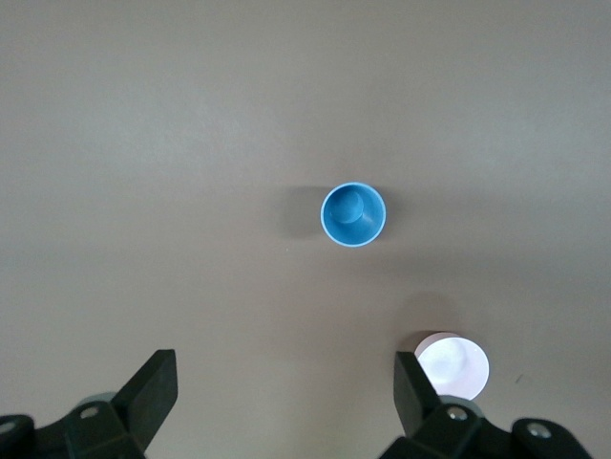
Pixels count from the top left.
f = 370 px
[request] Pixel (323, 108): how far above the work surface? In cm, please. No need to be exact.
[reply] around 0 cm
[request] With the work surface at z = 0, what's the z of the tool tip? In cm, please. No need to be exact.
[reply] around 42 cm
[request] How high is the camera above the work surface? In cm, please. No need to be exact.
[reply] around 57 cm
